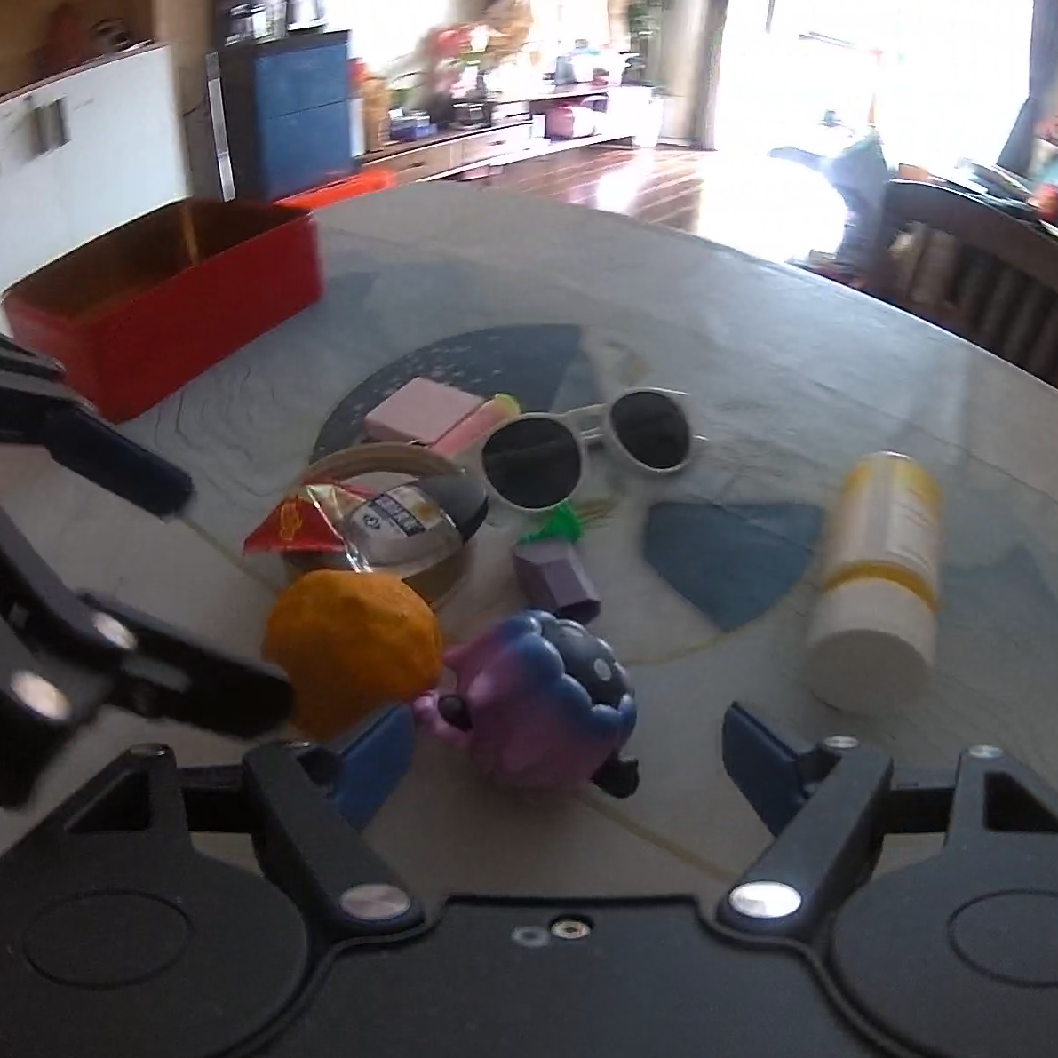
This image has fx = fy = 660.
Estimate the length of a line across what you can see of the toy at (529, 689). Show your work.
True span ≈ 4.9 cm
Edges: (522, 787), (536, 611)
Span in pixels = √((536 - 522)² + (787 - 611)²) = 177 px
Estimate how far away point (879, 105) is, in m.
3.396
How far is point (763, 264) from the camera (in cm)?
51.9
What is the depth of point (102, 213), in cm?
138.3
